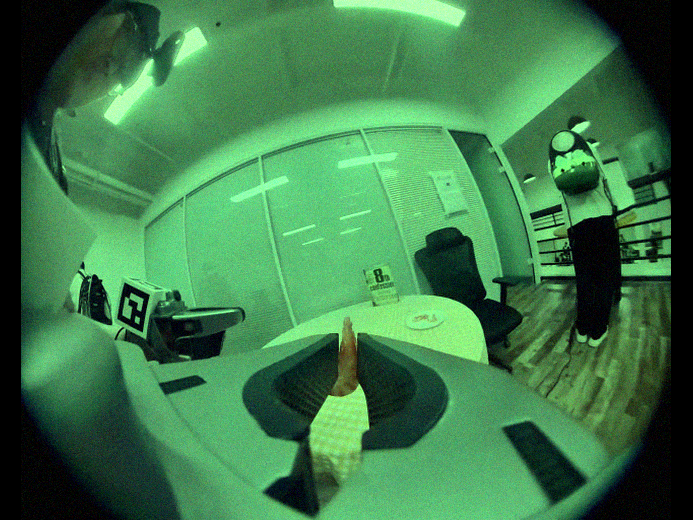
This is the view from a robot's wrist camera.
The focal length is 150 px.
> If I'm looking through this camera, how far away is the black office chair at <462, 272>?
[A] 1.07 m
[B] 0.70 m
A
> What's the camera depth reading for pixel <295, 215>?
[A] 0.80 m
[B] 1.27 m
B
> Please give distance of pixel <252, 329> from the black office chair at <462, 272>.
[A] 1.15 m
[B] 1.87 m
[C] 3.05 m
B
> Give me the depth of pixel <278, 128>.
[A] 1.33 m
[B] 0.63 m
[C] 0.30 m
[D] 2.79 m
A
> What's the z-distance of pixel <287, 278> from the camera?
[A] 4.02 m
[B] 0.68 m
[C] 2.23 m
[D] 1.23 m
D
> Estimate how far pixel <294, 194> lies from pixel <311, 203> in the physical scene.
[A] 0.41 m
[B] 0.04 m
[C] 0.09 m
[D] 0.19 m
D
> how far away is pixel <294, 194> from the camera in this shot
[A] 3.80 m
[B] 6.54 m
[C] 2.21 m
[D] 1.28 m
D
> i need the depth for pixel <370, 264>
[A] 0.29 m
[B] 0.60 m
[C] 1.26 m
C
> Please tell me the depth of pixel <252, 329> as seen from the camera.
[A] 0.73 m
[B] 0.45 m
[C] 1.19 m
C
